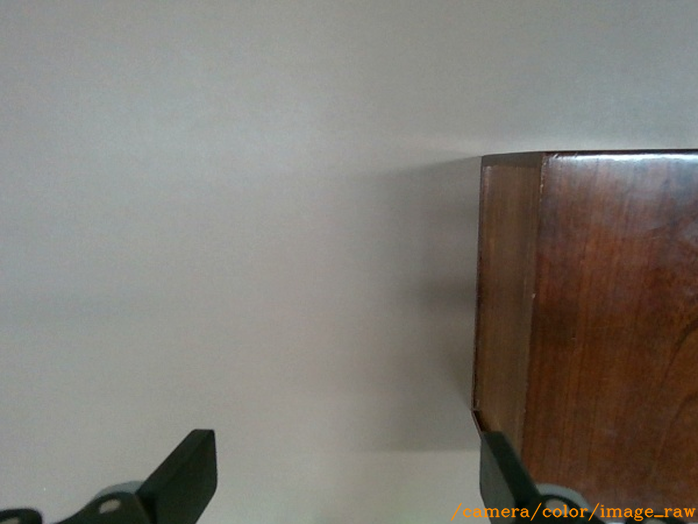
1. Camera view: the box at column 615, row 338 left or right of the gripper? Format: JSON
{"value": "right"}
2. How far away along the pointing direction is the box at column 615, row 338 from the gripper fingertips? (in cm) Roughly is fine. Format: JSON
{"value_cm": 21}
